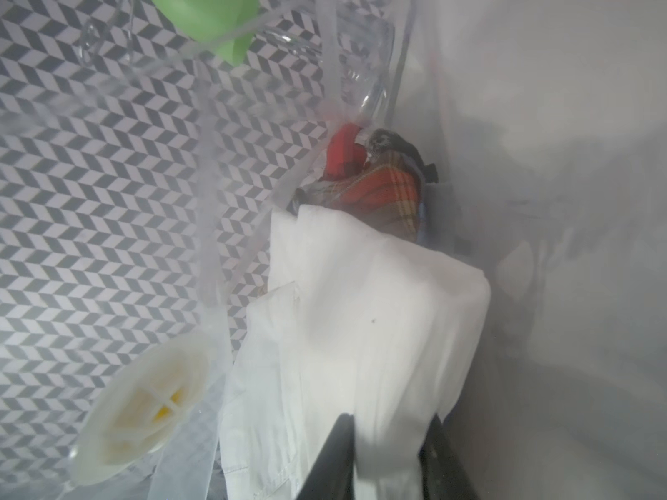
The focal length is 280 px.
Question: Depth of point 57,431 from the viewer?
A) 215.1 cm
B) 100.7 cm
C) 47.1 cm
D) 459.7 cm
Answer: C

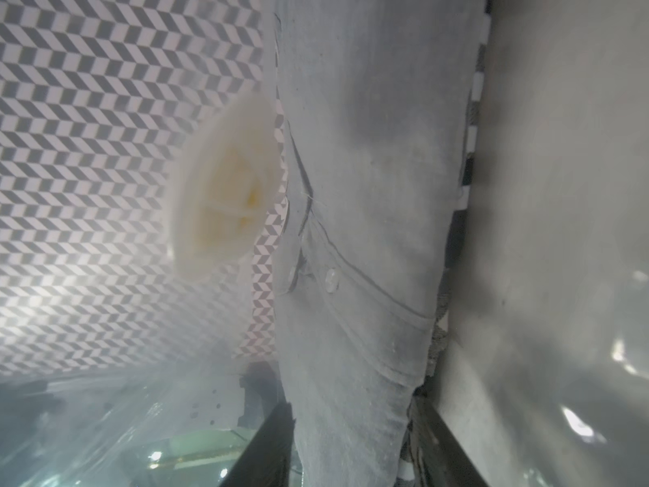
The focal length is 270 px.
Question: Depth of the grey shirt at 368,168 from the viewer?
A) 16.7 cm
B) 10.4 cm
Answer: B

